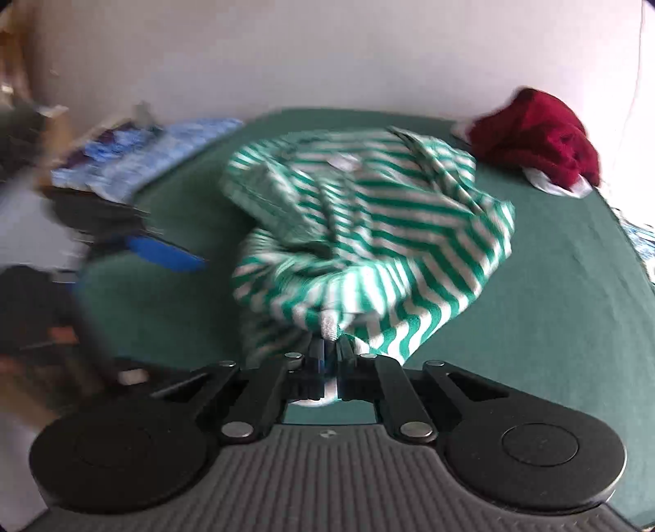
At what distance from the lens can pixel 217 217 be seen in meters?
0.38

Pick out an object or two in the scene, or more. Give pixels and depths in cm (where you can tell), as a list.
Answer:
- bench [553, 307]: 23.5 cm
- blue patterned cloth [143, 158]
- striped shirt [369, 217]
- dark red garment [545, 135]: 34.3 cm

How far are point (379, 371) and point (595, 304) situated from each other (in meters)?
0.30

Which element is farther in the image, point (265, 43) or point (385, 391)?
point (265, 43)

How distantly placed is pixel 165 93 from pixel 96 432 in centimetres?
115.3

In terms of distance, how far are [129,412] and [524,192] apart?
507 mm

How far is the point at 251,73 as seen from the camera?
71.1 cm

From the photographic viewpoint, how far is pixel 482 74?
20.80 inches

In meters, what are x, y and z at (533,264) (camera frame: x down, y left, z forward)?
(-0.012, -0.217, 0.279)

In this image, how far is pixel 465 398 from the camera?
6.7 centimetres

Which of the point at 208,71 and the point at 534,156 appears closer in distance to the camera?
the point at 534,156

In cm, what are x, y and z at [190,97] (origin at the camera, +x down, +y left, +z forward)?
(-59.4, 47.0, 80.8)

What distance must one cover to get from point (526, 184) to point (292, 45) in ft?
2.15

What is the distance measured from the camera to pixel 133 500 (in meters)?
0.03

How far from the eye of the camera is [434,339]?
224 mm

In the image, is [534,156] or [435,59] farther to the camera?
[435,59]

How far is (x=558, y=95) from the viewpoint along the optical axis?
46.1 centimetres

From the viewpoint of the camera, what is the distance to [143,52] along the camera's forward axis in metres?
0.70
